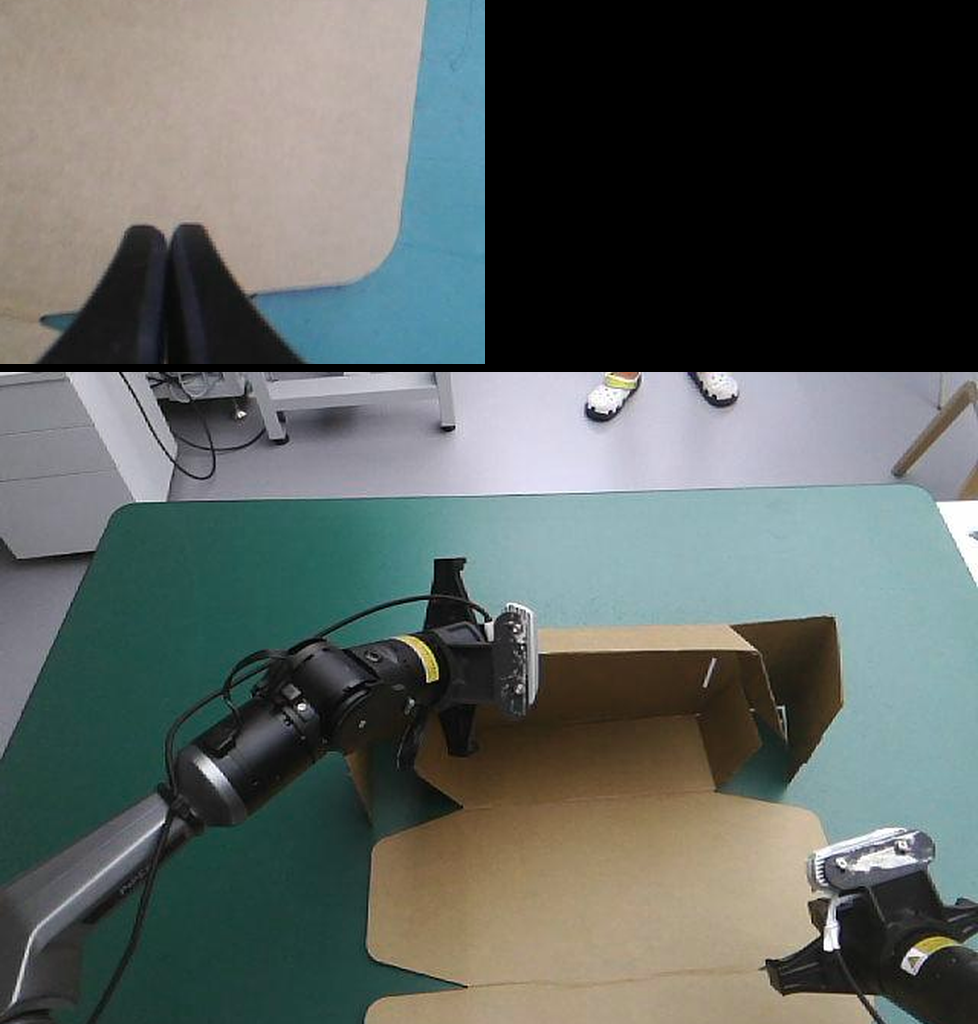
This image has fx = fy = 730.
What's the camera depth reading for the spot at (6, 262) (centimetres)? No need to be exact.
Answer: 21 cm
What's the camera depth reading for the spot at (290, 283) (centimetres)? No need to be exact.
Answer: 23 cm
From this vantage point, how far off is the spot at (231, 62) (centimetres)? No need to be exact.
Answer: 23 cm
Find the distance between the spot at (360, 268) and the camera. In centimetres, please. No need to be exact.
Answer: 23 cm
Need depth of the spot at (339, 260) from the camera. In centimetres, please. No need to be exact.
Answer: 23 cm
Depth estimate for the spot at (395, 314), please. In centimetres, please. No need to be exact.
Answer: 23 cm
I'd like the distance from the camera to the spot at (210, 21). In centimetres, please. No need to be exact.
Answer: 23 cm
